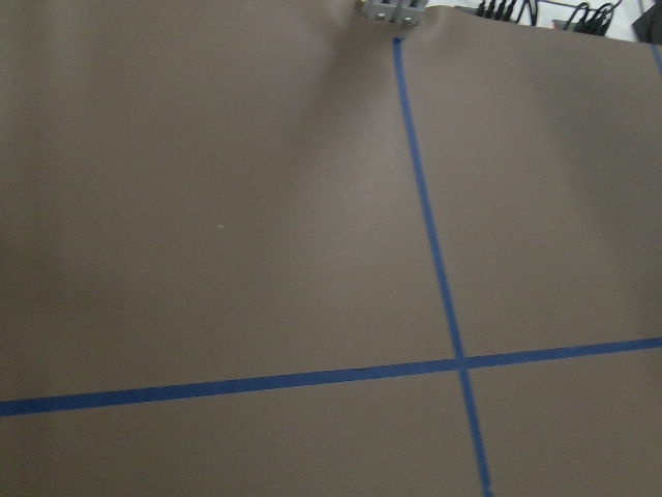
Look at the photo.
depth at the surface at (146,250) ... 393 millimeters
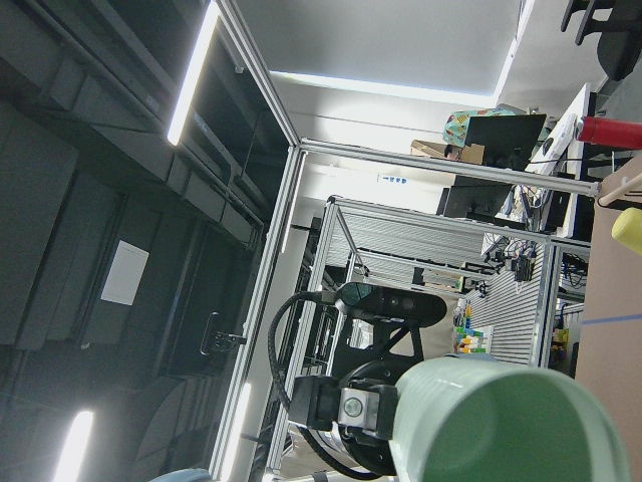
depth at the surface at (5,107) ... 2633 millimeters
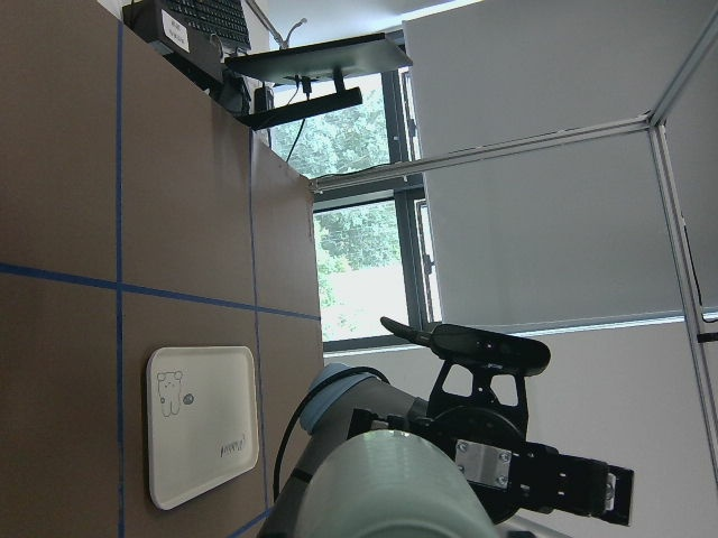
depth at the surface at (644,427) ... 2145 millimeters
